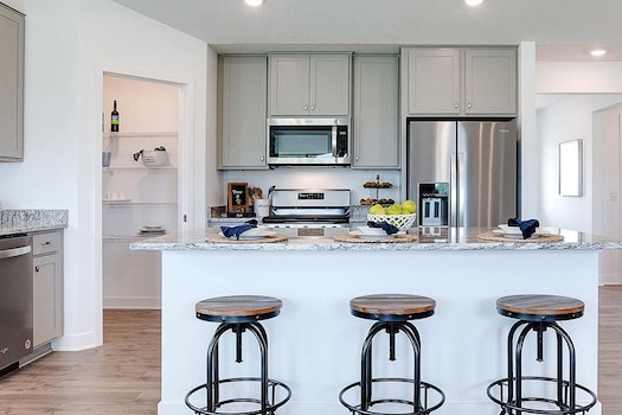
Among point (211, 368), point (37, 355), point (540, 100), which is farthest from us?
point (540, 100)

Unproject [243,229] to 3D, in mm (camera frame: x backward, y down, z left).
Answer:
(-2345, 96, 296)

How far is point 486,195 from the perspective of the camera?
4.56 metres

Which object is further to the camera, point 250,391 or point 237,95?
point 237,95

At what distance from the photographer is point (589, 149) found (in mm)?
6730

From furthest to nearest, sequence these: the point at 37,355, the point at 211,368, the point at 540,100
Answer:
the point at 540,100 > the point at 37,355 > the point at 211,368

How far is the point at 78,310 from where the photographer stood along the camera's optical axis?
372 centimetres

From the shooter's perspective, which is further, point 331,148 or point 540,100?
point 540,100

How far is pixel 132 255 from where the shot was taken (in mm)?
5012

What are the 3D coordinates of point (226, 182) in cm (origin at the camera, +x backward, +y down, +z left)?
(-530, -25, 83)

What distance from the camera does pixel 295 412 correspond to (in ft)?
8.10

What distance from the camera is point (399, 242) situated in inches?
88.1

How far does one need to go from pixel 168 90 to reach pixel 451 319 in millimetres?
3656

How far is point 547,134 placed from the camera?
811 centimetres

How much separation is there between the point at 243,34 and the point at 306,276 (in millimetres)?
2704

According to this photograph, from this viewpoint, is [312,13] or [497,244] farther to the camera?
[312,13]

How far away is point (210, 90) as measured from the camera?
15.5 feet

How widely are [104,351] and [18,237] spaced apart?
39.6 inches

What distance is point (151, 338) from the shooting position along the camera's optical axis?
401 cm

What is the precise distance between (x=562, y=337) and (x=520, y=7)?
254 centimetres

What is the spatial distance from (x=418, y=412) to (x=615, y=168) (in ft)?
19.1

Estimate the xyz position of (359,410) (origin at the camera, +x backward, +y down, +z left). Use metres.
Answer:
(-2.10, 0.80, -0.19)

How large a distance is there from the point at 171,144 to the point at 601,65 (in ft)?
14.2
